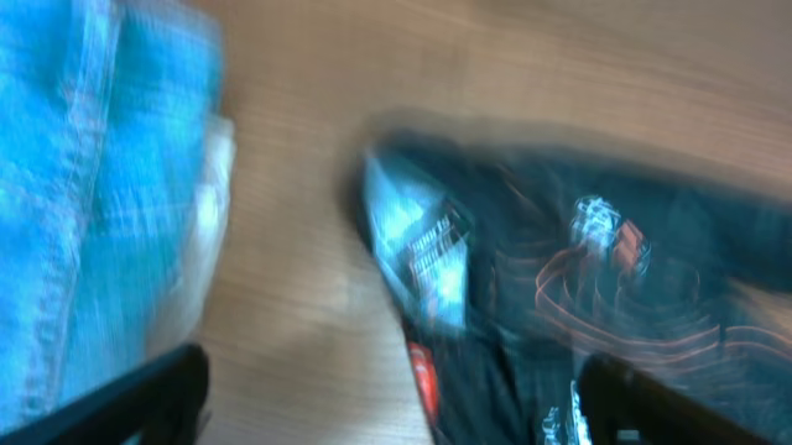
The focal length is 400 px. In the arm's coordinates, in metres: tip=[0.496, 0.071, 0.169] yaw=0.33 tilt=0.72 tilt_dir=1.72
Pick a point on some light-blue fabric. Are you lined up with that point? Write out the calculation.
Light-blue fabric: at (111, 62)
Going straight down, the gripper lands at: (354, 340)
Gap right in the image: about -0.112 m
Gap up in the image: about 0.115 m
Image right, in the arm's axes = (cos(yaw), sin(yaw)) = (cos(0.33), sin(0.33)) = (0.946, 0.324)
Image up, in the arm's axes = (-sin(yaw), cos(yaw)) = (-0.324, 0.946)
Move = gap right * image right + gap up * image up = -0.112 * (0.946, 0.324) + 0.115 * (-0.324, 0.946) = (-0.143, 0.073) m
Goal = tip + move = (0.496, 0.071) + (-0.143, 0.073) = (0.353, 0.144) m
Length of the move = sqrt((-0.143)^2 + 0.073^2) = 0.161 m
Lined up (within 0.02 m)? 0.161 >= 0.02, so no
